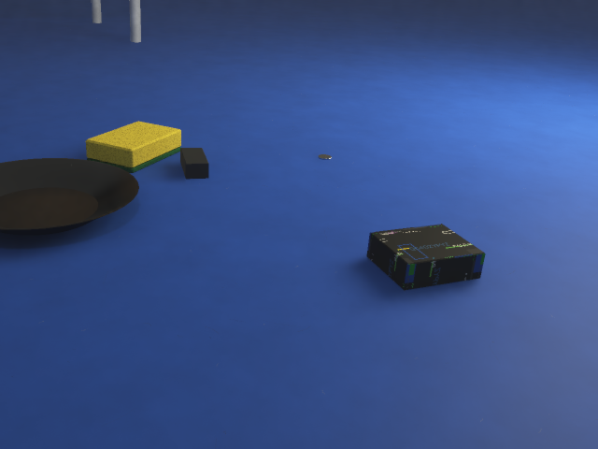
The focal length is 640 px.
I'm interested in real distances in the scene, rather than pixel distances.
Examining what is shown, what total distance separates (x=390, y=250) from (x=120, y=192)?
298 millimetres

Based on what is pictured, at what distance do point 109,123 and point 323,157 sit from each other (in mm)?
342

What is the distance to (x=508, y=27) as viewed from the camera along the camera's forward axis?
8.222ft

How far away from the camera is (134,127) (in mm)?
849

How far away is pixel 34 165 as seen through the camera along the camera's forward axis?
0.723 m

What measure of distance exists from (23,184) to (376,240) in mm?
396

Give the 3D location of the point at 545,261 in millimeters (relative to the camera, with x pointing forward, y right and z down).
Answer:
(634, 237, 36)

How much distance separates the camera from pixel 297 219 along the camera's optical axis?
0.685 m

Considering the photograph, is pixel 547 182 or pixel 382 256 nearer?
pixel 382 256

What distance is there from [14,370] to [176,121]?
25.21 inches

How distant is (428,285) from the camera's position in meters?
0.569

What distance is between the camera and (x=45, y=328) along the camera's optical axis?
0.466m

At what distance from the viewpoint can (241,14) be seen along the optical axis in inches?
94.75

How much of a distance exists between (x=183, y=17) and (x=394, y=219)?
5.775ft

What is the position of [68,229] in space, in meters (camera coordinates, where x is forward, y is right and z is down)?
(0.613, -0.223, 0.005)

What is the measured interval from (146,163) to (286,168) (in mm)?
178

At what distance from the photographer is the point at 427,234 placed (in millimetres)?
608

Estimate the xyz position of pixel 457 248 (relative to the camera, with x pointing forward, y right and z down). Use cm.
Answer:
(58.4, 14.2, 2.1)

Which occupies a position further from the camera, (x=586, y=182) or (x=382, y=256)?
(x=586, y=182)

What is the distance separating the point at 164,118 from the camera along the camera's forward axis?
39.98 inches
